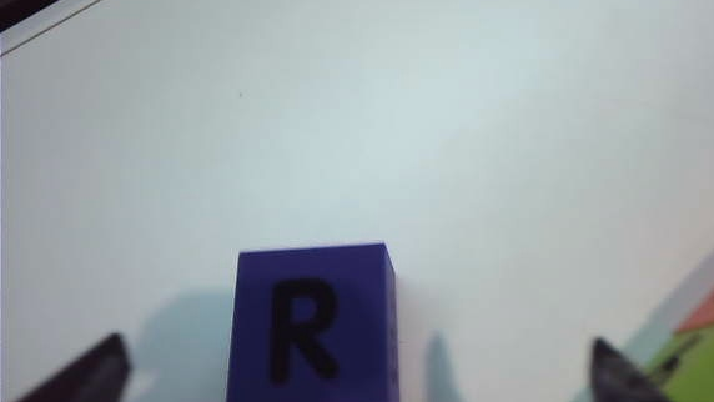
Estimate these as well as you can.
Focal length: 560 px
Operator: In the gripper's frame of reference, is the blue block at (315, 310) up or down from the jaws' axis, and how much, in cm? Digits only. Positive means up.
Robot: -5.7
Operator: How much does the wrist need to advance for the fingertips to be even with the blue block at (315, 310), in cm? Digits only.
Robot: 6.4
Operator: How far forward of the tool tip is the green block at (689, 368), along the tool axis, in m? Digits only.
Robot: 0.048
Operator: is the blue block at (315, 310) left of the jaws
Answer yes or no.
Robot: yes
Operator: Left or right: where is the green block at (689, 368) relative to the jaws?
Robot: right
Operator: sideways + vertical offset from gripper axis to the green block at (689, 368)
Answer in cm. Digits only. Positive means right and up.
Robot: (9.0, -6.2)
